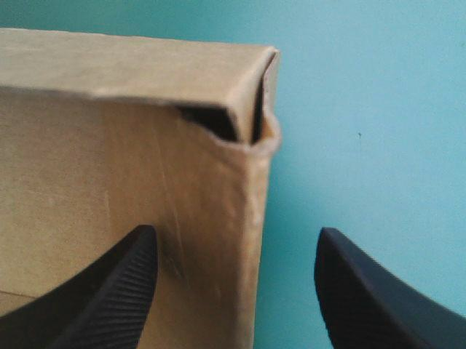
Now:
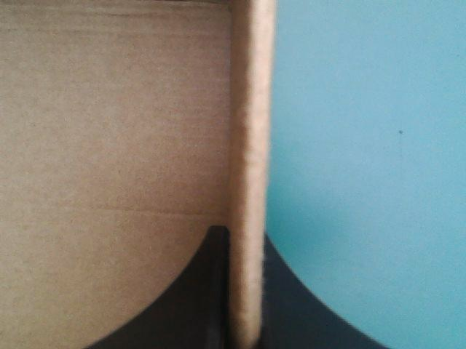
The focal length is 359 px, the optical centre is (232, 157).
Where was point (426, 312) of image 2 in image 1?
[390, 264]
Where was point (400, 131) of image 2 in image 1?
[359, 134]
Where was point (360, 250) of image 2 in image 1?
[337, 218]
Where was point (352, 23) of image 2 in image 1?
[321, 61]
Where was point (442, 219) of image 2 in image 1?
[396, 194]
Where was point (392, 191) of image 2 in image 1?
[357, 175]
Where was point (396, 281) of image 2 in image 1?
[365, 240]
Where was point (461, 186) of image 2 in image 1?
[409, 169]
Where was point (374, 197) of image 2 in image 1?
[345, 180]
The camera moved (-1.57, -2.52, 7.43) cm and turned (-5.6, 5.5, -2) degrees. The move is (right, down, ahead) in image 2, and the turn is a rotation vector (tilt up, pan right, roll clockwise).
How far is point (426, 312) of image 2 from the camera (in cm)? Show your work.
In image 1: (390, 264)
Lens distortion: small
Without the rotation = (390, 264) rotated by (5.6, -5.5, 2) degrees = (344, 228)
Disparity in y = 228 - 312 = -84 px
Pixels from centre = 228 - 157 = 71 px
Depth = (focal length * move down - pixels from centre * move ahead) / disparity = (359 * (-2.52) - 71 * 7.43) / (-84) = (-904.68 - 527.53) / (-84) = -1432.21 / (-84) = 17.1 cm
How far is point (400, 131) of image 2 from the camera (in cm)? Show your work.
In image 1: (359, 134)
Lens distortion: small
Without the rotation = (359, 134) rotated by (5.6, -5.5, 2) degrees = (324, 103)
Disparity in x = 324 - 400 = -76 px
Pixels from centre = 324 - 232 = 92 px
Depth = (focal length * move right - pixels from centre * move ahead) / disparity = (359 * (-1.57) - 92 * 7.43) / (-76) = (-563.63 - 683.56) / (-76) = -1247.19 / (-76) = 16.4 cm
